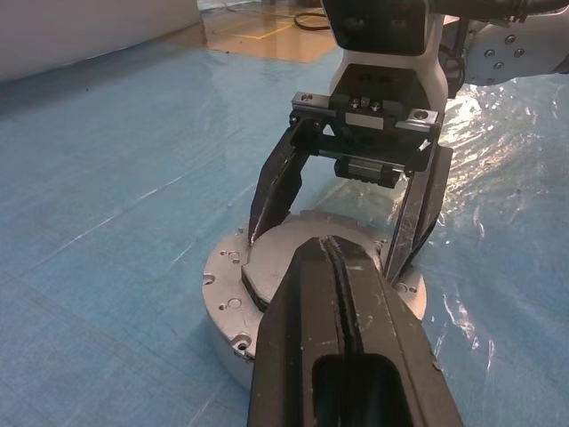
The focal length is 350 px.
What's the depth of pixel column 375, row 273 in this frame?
~7.6 cm
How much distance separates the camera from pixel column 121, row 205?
~27.2 cm
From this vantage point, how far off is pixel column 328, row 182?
~28.5 cm
